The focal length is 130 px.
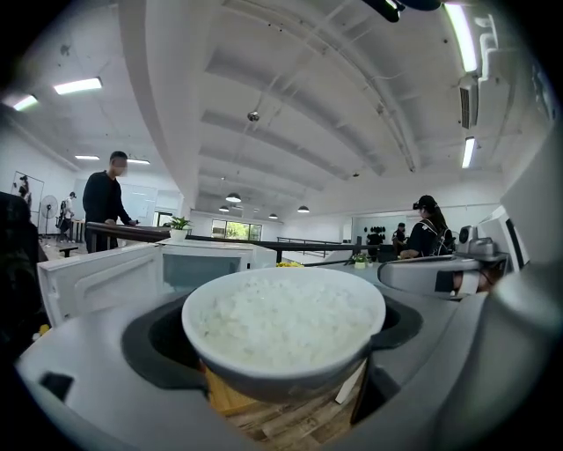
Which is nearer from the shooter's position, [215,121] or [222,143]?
[215,121]

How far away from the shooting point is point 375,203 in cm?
430.8

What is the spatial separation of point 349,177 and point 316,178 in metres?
1.416

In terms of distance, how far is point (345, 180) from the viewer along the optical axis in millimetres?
4998

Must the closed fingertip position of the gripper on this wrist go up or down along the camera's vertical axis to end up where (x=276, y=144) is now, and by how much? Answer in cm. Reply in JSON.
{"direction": "up", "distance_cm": 237.1}

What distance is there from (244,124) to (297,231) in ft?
15.723

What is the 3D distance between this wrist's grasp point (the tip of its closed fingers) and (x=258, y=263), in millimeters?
415

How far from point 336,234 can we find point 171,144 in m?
6.047

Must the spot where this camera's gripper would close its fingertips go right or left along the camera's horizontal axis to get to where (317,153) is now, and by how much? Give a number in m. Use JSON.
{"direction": "right", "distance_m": 1.099}

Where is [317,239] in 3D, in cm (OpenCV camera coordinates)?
(159.1, 60.1, 590.0)

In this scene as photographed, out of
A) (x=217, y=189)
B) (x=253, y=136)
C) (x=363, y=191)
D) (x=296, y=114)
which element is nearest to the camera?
(x=296, y=114)

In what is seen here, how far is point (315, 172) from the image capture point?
4.929m

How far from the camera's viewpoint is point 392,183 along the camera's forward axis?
12.508 feet

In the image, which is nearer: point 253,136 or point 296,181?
point 253,136

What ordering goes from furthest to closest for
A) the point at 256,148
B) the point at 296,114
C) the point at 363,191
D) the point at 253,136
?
the point at 363,191
the point at 256,148
the point at 253,136
the point at 296,114

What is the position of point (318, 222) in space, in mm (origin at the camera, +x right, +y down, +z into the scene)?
(1674, -163, 6064)

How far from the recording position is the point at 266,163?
15.186ft

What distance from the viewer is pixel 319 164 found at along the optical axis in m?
4.232

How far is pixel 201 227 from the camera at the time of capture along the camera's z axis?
548.0cm

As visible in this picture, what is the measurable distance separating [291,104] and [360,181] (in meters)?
4.073

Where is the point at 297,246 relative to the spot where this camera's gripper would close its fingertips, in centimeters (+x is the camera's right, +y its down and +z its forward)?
(14.4, 14.3, 115.7)

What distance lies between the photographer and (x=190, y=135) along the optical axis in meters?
2.297

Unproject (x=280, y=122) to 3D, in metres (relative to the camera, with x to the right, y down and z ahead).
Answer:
(-0.044, -2.471, 2.724)

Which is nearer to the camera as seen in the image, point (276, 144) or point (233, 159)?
point (276, 144)

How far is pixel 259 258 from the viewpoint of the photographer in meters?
0.505

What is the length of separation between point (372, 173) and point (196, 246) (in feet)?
18.883

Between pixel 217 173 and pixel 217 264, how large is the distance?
210.82 inches
